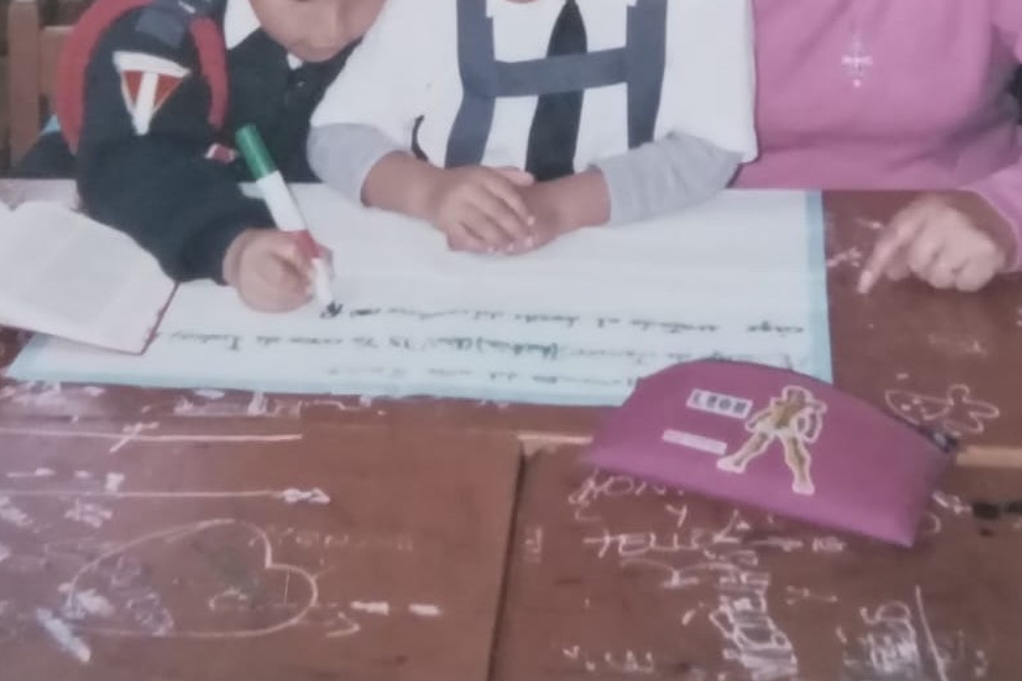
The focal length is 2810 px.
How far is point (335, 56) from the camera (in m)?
2.190
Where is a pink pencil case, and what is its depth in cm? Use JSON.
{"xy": [776, 445], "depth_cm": 162.2}
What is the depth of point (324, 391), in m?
1.736
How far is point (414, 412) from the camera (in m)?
1.710
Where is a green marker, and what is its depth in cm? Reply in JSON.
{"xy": [285, 212], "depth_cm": 191.9}
